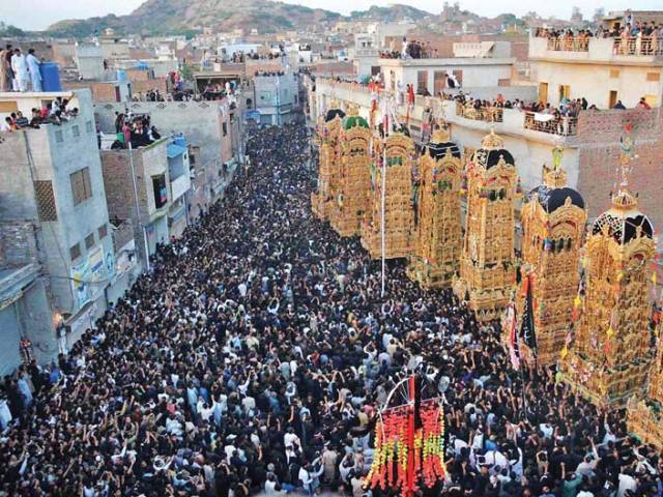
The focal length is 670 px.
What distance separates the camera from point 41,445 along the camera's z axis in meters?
12.0

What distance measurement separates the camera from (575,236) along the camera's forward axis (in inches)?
585

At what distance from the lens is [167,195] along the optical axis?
2530 cm

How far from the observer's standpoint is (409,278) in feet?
70.0

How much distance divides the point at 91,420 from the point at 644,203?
16190mm

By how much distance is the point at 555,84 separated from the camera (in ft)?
79.3

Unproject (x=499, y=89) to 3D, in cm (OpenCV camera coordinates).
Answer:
(728, -688, 2895)

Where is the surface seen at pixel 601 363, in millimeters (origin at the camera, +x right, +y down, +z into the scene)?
(5279, 2260, 13094)

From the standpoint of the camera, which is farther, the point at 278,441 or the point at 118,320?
the point at 118,320

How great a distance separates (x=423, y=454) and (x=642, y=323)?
592 centimetres

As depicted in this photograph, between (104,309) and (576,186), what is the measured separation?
46.6 feet

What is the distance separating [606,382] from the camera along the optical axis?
509 inches

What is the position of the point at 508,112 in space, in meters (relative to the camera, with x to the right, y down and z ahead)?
(5.66, -4.37, 21.45)

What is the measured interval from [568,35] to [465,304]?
436 inches

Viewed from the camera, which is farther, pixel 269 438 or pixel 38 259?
pixel 38 259

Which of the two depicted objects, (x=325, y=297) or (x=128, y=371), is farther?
(x=325, y=297)

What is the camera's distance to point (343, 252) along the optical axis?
76.2ft

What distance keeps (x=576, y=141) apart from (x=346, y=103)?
2321cm

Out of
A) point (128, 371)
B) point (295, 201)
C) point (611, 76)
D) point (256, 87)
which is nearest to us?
point (128, 371)

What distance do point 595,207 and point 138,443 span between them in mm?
14357

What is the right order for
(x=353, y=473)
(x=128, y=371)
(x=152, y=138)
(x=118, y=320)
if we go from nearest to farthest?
(x=353, y=473), (x=128, y=371), (x=118, y=320), (x=152, y=138)

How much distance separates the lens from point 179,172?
91.8ft

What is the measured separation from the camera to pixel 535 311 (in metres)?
15.2
